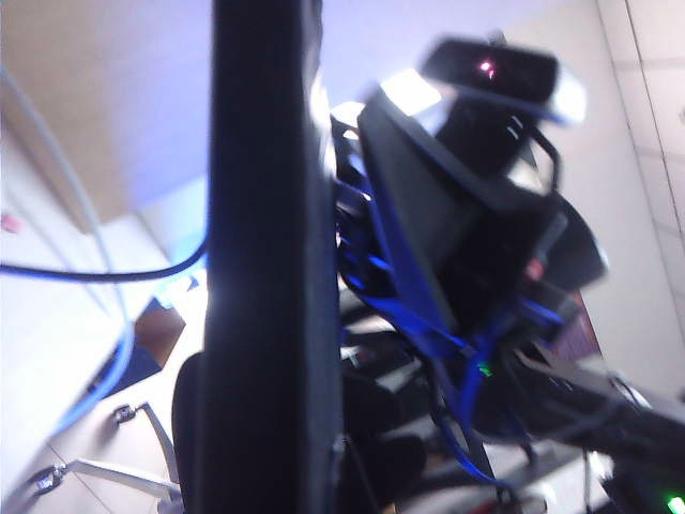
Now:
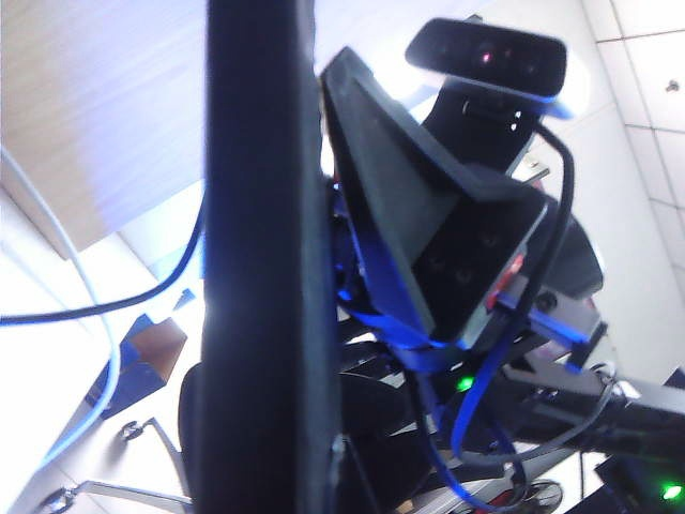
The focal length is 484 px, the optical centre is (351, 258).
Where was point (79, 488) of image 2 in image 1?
[68, 468]
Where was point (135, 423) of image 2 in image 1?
[127, 407]
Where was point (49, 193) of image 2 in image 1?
[76, 165]
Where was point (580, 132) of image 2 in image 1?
[590, 150]
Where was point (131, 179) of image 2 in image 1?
[158, 158]
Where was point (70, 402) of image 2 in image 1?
[84, 374]
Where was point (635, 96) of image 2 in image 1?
[647, 119]
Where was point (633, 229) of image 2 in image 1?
[635, 251]
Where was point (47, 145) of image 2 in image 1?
[78, 117]
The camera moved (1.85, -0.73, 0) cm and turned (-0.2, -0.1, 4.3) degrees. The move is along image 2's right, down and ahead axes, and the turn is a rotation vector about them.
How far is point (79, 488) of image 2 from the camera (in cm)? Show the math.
Same point in image 1: (68, 468)
Lens distortion: small
With the camera's turn undone = (68, 468) rotated by (0.2, 0.1, -4.3) degrees = (86, 486)
Shift in x = 86 − 79 = 7 px, too small to triangulate
Depth ≈ 135.1 cm
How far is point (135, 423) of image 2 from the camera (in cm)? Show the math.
Same point in image 1: (127, 407)
Lens distortion: small
With the camera's turn undone = (127, 407) rotated by (0.2, 0.1, -4.3) degrees = (140, 421)
Shift in x = 140 − 135 = 5 px, too small to triangulate
Depth ≈ 182.2 cm
